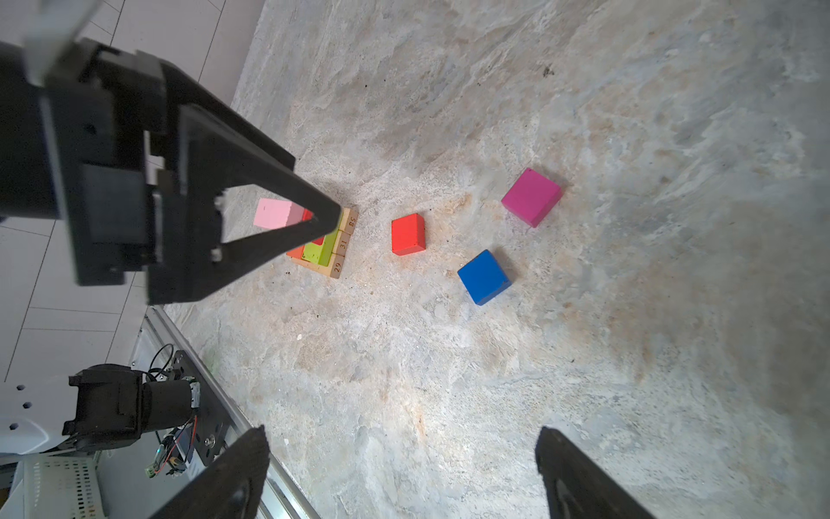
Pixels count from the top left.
Question: If a detector's box slid from the magenta cube seen at (x=534, y=193) onto the red cube seen at (x=407, y=228) by mistake, did it slide left or right? Format: JSON
Answer: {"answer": "left"}

Question: Which would be the incorrect pick if the instruction was 'take the one on the left in this view', the red cube seen at (x=407, y=228) or the magenta cube seen at (x=534, y=193)? Format: JSON
Answer: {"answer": "the magenta cube"}

